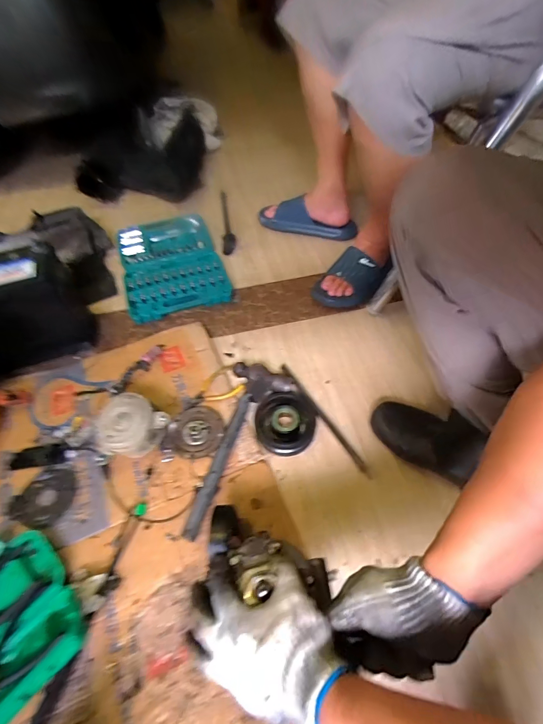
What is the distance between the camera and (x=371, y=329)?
2.663 feet

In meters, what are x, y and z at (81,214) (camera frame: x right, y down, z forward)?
(-0.533, -0.414, 0.997)

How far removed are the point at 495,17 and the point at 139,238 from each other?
0.873m

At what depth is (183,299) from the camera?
85.4 centimetres

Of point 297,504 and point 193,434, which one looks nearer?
point 297,504

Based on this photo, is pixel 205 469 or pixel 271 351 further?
pixel 271 351

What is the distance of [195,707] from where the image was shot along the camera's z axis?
43.5cm

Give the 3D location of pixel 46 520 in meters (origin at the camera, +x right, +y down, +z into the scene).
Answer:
(-0.358, 0.252, 0.566)

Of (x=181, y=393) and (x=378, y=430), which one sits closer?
(x=378, y=430)

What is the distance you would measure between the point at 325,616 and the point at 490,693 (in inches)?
11.85

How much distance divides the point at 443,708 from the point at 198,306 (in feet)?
2.535

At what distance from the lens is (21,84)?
1.070 metres

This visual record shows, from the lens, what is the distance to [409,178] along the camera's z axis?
360mm

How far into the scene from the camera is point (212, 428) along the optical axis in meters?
0.647

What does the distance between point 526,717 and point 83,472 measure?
2.264 ft

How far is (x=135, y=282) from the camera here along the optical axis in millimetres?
895

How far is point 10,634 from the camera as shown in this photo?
1.527 feet

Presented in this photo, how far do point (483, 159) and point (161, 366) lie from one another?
0.621 metres

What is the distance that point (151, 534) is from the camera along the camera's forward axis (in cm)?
55.0

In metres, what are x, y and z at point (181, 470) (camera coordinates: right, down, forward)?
(-0.155, 0.185, 0.611)

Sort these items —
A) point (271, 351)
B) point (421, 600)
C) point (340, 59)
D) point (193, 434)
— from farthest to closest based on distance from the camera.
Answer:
point (340, 59), point (271, 351), point (193, 434), point (421, 600)

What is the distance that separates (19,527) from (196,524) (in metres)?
0.284

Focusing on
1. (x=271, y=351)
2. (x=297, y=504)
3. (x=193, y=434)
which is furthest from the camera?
(x=271, y=351)
